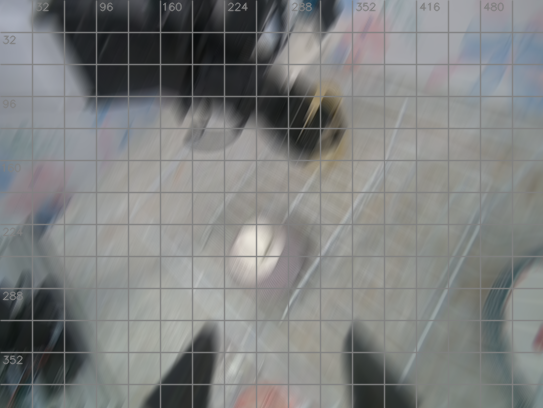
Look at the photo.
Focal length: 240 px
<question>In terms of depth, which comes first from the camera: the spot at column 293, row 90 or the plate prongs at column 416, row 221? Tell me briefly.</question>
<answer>I'd say the spot at column 293, row 90.</answer>
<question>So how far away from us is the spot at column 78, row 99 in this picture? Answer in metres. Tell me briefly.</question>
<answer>0.183 m or so.</answer>
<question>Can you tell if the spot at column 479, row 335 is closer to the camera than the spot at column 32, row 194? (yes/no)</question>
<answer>Yes.</answer>
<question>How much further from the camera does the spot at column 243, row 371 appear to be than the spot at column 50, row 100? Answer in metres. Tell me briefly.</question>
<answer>The spot at column 243, row 371 is 0.146 m farther back.</answer>
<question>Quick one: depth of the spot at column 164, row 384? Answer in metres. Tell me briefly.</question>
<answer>0.067 m from the camera.</answer>
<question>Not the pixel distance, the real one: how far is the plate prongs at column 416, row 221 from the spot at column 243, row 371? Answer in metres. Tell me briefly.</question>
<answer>About 0.315 m, straight-line.</answer>
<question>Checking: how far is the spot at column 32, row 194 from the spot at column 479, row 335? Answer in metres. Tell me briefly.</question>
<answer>Estimated: 0.885 m.</answer>
